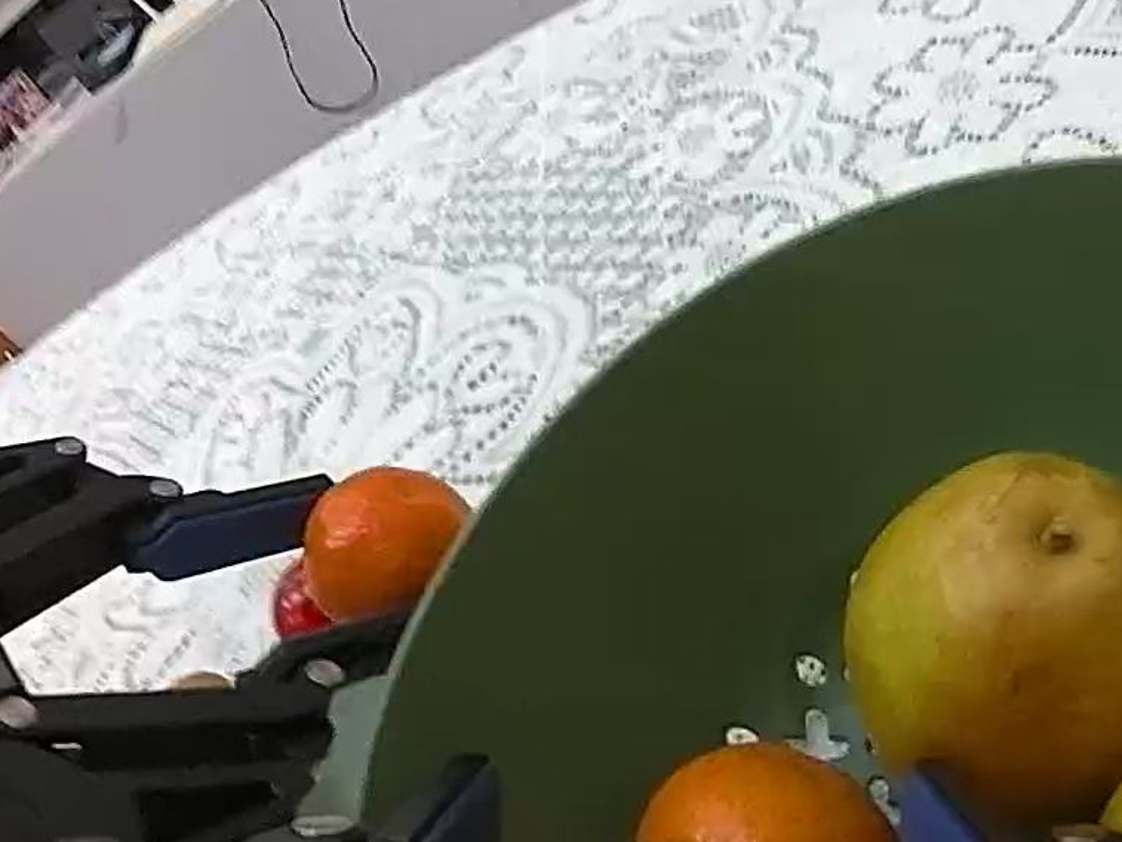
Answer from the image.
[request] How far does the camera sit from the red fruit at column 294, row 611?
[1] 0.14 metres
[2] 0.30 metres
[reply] 2
